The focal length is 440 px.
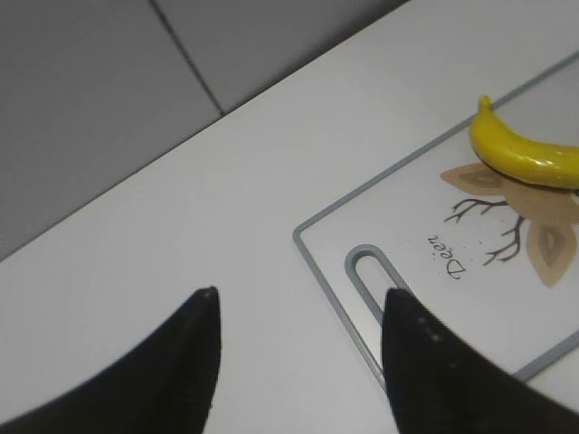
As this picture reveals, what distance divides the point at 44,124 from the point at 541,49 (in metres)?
0.535

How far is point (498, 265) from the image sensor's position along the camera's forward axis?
1.253ft

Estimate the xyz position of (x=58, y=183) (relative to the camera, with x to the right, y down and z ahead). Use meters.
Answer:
(-0.272, -0.022, 0.528)

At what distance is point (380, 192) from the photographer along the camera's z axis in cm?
45.1

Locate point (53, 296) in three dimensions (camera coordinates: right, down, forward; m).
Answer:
(-0.274, 0.110, 0.521)

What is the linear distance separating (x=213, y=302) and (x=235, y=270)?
359 mm

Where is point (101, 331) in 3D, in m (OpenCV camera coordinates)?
(-0.200, 0.138, 0.478)

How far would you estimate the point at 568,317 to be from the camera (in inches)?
13.68

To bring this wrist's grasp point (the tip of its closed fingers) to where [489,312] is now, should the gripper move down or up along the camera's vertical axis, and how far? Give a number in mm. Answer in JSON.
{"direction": "down", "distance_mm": 55}

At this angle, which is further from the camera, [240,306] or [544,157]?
[240,306]

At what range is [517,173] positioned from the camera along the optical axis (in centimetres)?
39.8

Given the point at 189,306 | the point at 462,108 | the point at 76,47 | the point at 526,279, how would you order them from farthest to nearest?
the point at 462,108 → the point at 76,47 → the point at 526,279 → the point at 189,306

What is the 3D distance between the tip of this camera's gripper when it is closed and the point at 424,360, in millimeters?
41

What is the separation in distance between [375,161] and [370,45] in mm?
179

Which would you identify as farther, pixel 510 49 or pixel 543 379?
pixel 510 49

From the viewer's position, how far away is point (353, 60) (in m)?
0.563

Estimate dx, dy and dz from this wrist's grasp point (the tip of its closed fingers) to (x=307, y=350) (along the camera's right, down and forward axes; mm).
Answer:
(13, 98, 281)

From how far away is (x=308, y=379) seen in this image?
38.9cm

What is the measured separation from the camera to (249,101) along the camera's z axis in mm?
581

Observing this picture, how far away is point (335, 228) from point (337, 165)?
8.0 centimetres

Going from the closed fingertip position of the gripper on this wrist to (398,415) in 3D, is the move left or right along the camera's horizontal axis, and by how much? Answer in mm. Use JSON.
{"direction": "right", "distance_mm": 23}

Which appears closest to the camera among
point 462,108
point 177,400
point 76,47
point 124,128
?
point 177,400

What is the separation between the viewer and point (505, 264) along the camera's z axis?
0.381 metres

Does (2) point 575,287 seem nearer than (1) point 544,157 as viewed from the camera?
Yes

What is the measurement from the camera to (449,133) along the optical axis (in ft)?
1.509

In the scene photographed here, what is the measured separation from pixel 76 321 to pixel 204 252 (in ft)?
0.526

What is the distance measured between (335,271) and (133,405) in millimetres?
365
